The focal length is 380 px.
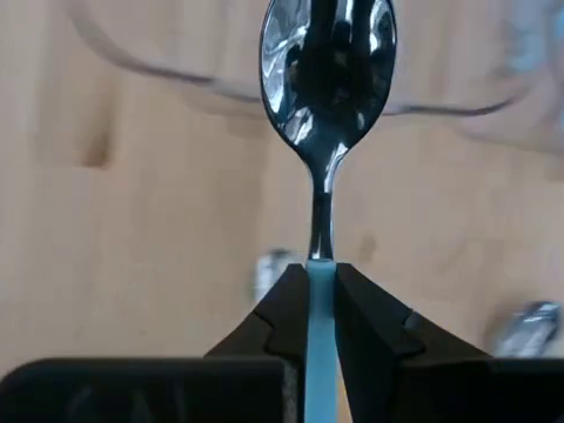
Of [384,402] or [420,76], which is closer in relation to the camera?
[384,402]

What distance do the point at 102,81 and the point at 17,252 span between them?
117 millimetres

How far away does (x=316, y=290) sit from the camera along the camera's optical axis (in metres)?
0.095

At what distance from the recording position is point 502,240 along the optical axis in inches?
9.71

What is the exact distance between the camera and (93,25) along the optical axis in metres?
0.224

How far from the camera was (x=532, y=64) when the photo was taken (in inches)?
9.38

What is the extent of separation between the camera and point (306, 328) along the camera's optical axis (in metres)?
0.068

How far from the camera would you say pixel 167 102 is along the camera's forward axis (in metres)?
0.230

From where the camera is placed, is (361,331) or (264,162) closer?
(361,331)

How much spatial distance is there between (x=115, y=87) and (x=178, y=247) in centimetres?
10.3

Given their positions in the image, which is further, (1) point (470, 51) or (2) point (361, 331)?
(1) point (470, 51)

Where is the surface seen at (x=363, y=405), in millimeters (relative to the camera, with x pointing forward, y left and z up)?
(74, -16, -38)

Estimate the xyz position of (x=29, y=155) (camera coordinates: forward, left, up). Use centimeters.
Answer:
(22.8, 15.2, 3.4)

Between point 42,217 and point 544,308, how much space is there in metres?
0.324

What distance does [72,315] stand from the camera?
0.777 ft

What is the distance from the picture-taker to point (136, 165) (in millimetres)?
232

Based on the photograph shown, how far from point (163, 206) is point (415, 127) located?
0.164m

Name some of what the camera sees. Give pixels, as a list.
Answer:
- light-blue handle (321,323)
